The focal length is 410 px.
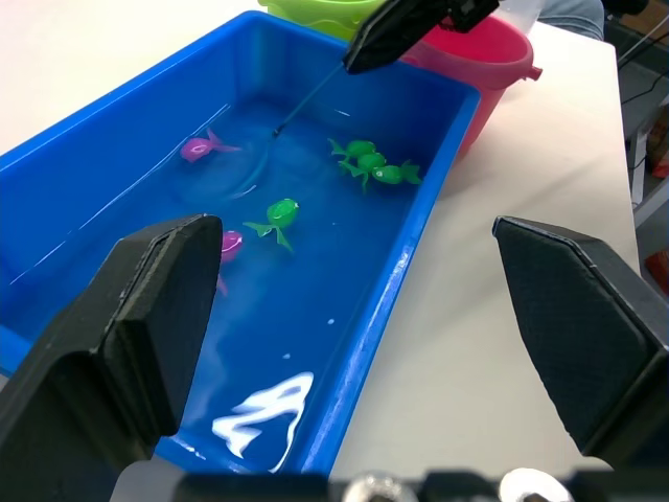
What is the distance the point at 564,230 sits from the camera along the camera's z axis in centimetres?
8.1

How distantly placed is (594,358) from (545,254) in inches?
0.81

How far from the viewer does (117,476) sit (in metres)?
0.06

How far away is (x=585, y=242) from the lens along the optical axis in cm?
7.2

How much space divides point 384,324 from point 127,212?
179 mm

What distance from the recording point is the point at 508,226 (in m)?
0.09

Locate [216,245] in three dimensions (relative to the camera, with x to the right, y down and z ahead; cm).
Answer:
(-2.7, -0.1, 9.6)

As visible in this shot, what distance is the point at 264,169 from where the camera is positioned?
0.27 meters

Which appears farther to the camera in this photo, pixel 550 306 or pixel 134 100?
pixel 134 100

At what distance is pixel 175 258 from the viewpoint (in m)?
0.07

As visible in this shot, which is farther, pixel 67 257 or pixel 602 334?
pixel 67 257

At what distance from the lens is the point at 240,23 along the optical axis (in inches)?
11.03

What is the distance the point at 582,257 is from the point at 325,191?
0.659ft

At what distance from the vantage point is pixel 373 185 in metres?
0.27

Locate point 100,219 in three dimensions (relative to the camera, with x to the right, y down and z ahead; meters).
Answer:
(-0.126, -0.018, 0.221)

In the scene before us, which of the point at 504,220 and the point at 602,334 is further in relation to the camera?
the point at 504,220

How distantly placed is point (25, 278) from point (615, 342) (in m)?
0.23

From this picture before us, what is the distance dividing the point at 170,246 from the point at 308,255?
0.16 m

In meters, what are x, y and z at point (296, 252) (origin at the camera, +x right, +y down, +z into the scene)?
(-0.020, 0.001, 0.224)

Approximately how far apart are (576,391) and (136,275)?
74mm

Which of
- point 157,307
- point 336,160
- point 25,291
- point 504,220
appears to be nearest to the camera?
point 157,307

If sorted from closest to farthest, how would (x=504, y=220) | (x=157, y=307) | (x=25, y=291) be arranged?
(x=157, y=307)
(x=504, y=220)
(x=25, y=291)

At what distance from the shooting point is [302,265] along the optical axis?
0.22 meters
